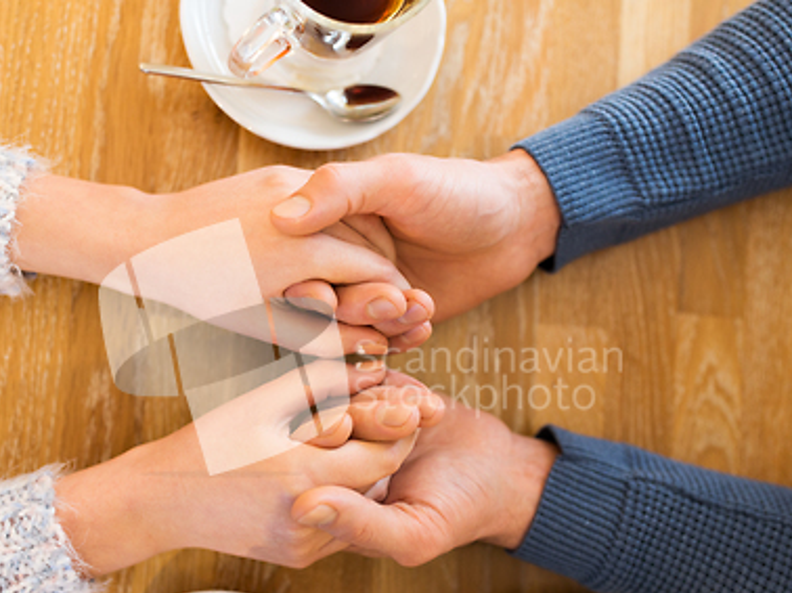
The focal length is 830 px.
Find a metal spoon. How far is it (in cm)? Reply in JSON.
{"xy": [327, 101], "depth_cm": 43.9}
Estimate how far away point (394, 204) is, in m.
0.40
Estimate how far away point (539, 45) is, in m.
0.48
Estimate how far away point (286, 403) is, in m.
0.41
